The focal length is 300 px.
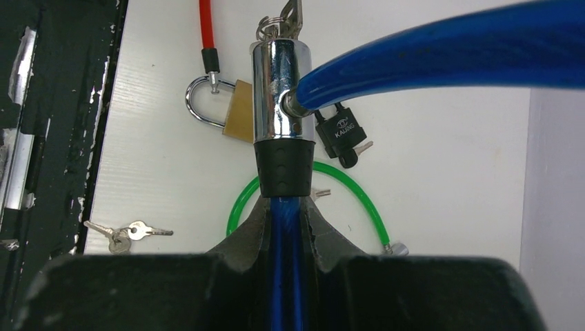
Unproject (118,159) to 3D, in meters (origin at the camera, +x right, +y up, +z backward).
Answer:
(-0.177, 0.007, -0.304)

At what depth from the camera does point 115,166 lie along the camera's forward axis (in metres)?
0.303

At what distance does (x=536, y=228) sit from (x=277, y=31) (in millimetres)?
683

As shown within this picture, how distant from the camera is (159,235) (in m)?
0.317

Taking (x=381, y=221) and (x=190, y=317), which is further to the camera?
(x=381, y=221)

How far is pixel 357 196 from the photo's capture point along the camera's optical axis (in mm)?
409

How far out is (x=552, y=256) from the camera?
54.5cm

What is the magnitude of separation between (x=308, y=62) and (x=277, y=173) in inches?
1.78

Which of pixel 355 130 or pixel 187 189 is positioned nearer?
pixel 187 189

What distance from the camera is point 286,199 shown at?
11.2 cm

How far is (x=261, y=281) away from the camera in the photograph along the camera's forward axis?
0.072m

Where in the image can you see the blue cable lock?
(441, 55)

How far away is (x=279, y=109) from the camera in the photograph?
108 mm

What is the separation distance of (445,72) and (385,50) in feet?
0.046

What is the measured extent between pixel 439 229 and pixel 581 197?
276 mm

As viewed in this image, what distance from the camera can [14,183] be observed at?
269 millimetres

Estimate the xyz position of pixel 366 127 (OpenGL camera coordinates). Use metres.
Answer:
(0.108, 0.055, -0.427)

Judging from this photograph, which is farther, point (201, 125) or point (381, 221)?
point (381, 221)
